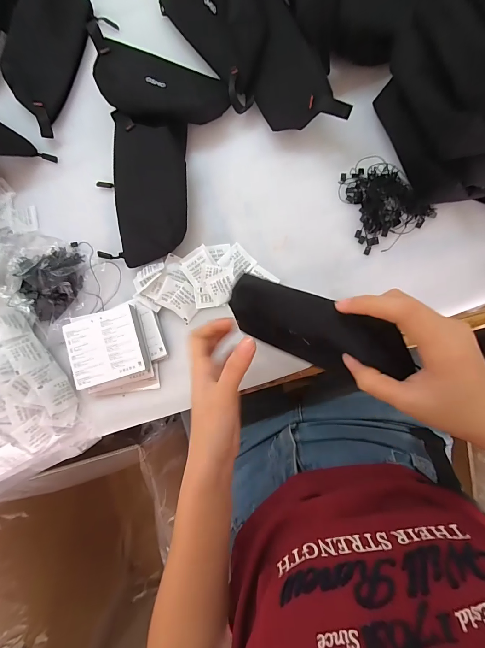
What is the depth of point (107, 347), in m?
0.407
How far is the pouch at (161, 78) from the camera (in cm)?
42.0
